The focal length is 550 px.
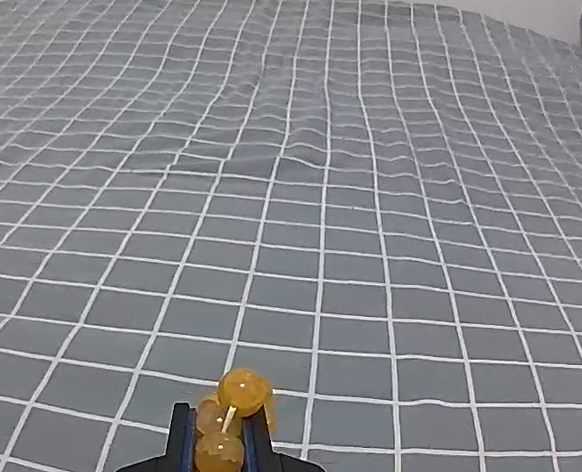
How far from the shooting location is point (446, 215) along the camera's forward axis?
0.511 metres

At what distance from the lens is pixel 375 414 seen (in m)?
0.297

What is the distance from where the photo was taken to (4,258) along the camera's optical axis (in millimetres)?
377

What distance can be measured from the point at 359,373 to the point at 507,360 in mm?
110

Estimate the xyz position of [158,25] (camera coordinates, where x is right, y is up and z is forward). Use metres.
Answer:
(-0.212, 0.360, 0.858)

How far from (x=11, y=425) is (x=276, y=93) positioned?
0.563 metres

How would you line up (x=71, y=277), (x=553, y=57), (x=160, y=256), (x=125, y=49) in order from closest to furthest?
1. (x=71, y=277)
2. (x=160, y=256)
3. (x=125, y=49)
4. (x=553, y=57)

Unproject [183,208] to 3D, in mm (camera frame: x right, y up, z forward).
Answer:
(-92, 24, 466)

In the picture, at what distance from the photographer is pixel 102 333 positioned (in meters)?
0.325

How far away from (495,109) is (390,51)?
0.205m

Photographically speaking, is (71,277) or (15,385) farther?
(71,277)

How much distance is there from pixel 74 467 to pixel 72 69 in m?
0.650

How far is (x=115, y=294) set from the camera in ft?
1.179

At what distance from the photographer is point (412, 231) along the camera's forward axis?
0.475 meters

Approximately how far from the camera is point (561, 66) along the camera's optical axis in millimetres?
912

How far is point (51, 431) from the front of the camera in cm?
25.6

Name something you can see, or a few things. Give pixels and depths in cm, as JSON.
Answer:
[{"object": "bed", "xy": [309, 207], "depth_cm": 49.0}]

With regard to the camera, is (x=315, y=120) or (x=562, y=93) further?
(x=562, y=93)
